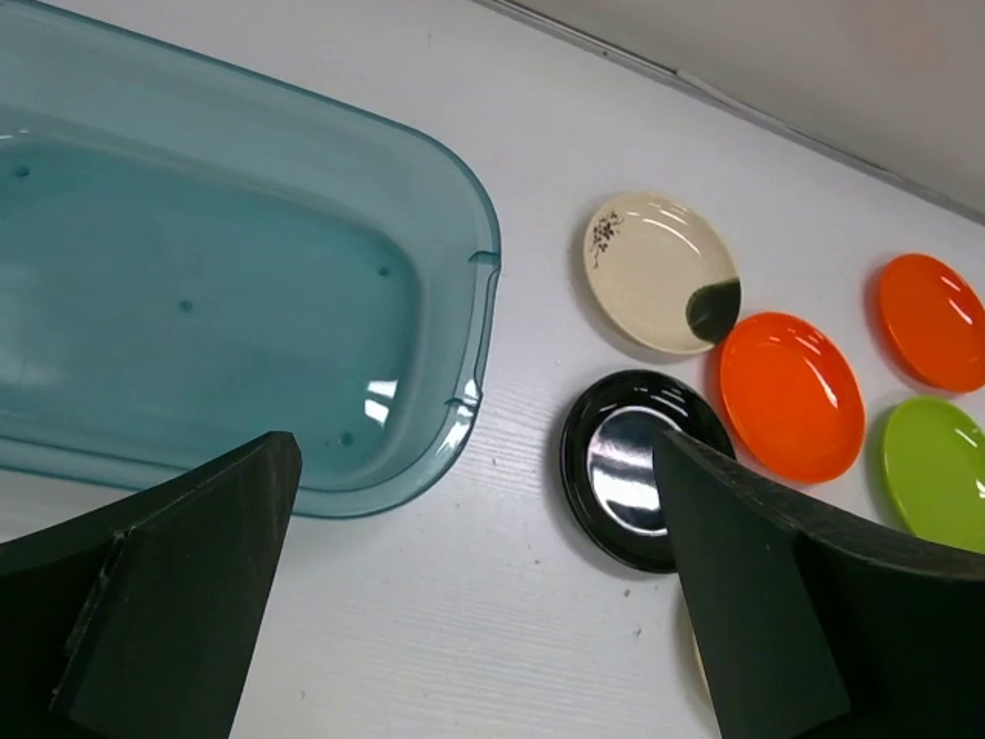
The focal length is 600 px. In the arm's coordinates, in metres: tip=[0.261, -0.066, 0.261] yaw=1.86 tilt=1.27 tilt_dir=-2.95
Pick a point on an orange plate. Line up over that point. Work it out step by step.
Orange plate: pixel (794, 408)
Spot straight below the gripper: (363, 543)
Offset right in the picture ≈ 0.354 m
Offset up in the picture ≈ 0.120 m
Picture right, in the arm's axes = (cos(yaw), sin(yaw)) = (cos(1.86), sin(1.86)) = (-0.285, 0.958)
Picture up, in the arm's axes = (-sin(yaw), cos(yaw)) = (-0.958, -0.285)
Move = offset right × picture right + offset up × picture up = 0.354 × (-0.285, 0.958) + 0.120 × (-0.958, -0.285) = (-0.216, 0.305) m
Target = tip + move = (0.261, -0.066) + (-0.216, 0.305) = (0.045, 0.239) m
Distance to move = √((-0.216)² + 0.305²) = 0.374 m
Lined up before the move (within 0.02 m)? 0.374 ≥ 0.02, so no
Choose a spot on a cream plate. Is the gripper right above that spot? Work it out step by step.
Cream plate: pixel (657, 265)
Spot straight below the gripper: (363, 543)
Offset right in the picture ≈ 0.231 m
Offset up in the picture ≈ 0.236 m
Picture right, in the arm's axes = (cos(yaw), sin(yaw)) = (cos(1.86), sin(1.86)) = (-0.285, 0.958)
Picture up, in the arm's axes = (-sin(yaw), cos(yaw)) = (-0.958, -0.285)
Move = offset right × picture right + offset up × picture up = 0.231 × (-0.285, 0.958) + 0.236 × (-0.958, -0.285) = (-0.292, 0.154) m
Target = tip + move = (0.261, -0.066) + (-0.292, 0.154) = (-0.031, 0.088) m
Distance to move = √((-0.292)² + 0.154²) = 0.330 m
Lined up (within 0.02 m)? 0.330 ≥ 0.02, so no
